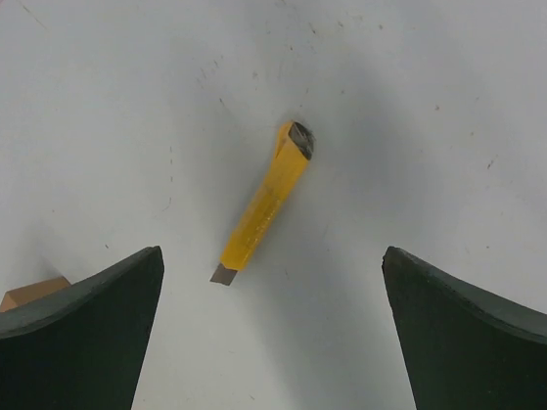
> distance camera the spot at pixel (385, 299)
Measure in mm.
Maybe 273 mm.
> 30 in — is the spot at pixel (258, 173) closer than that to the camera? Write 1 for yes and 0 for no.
1
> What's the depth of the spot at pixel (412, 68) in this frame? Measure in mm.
Roughly 255 mm from the viewpoint.
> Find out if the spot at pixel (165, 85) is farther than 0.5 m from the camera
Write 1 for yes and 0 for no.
0
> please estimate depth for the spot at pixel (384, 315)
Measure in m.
Somewhere near 0.274 m.
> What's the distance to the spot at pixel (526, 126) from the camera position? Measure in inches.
I'd say 9.1 in.
